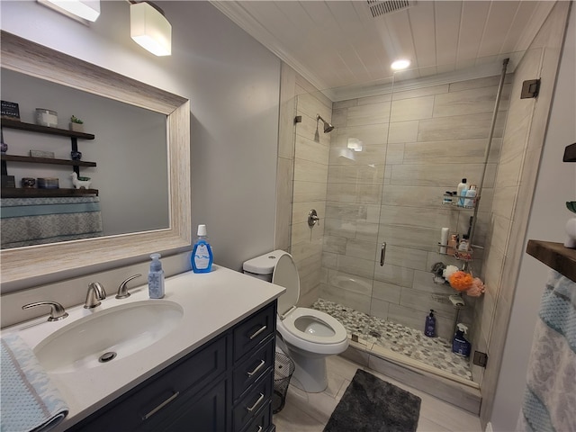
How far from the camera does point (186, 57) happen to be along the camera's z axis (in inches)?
46.3

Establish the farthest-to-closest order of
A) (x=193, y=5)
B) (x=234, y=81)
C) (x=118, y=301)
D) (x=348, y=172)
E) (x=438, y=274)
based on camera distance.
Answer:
(x=348, y=172)
(x=438, y=274)
(x=234, y=81)
(x=193, y=5)
(x=118, y=301)

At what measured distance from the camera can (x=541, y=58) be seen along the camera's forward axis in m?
1.26

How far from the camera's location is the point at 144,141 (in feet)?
3.58

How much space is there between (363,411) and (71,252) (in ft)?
6.00

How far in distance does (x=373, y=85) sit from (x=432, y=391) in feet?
8.41

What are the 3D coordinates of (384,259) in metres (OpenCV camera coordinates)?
(0.99, 0.45, 2.41)

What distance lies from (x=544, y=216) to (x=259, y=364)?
1484mm

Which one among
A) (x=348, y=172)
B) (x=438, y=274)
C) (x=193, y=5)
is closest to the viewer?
(x=193, y=5)

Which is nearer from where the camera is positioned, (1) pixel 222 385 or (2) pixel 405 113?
(1) pixel 222 385

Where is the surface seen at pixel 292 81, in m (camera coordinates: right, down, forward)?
(0.03, -1.10, 1.94)

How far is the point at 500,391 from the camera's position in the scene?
51.1 inches

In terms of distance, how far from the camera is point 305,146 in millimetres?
2238

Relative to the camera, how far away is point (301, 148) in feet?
7.20

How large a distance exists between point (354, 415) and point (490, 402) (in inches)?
31.2

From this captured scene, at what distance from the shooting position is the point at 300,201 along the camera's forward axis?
226 cm

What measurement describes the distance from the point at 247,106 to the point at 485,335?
2226 millimetres

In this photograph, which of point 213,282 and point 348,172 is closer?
point 213,282

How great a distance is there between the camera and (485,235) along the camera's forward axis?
1.96 metres

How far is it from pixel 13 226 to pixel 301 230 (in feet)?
6.15

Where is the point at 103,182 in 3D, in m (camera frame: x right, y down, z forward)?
(-0.76, -0.14, 0.97)

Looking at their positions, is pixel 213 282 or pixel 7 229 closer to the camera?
pixel 7 229

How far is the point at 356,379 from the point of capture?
180cm
